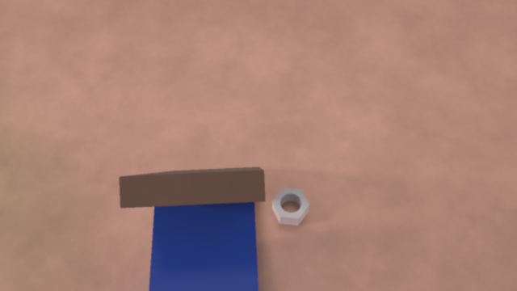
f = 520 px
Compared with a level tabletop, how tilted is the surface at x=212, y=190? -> 30°
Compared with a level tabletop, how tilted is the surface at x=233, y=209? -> 0°
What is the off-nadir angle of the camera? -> 32°
